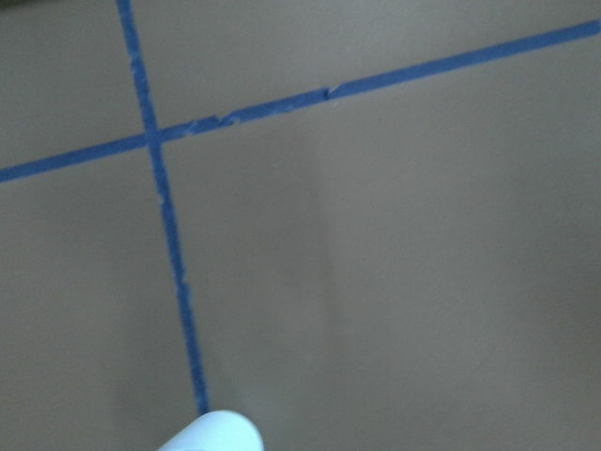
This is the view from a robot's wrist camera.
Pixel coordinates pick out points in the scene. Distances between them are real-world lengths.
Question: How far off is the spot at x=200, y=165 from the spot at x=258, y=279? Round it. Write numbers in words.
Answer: Four inches.

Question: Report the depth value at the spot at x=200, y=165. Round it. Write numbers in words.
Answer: Twelve inches.

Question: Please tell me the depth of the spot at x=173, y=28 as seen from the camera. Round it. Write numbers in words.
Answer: Twelve inches.

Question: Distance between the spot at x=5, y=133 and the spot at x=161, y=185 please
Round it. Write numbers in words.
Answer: Five inches.

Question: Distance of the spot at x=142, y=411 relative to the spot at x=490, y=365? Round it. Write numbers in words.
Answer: Ten inches.

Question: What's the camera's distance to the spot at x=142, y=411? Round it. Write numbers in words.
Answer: Twelve inches.

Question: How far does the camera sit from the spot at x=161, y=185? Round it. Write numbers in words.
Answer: Twelve inches.

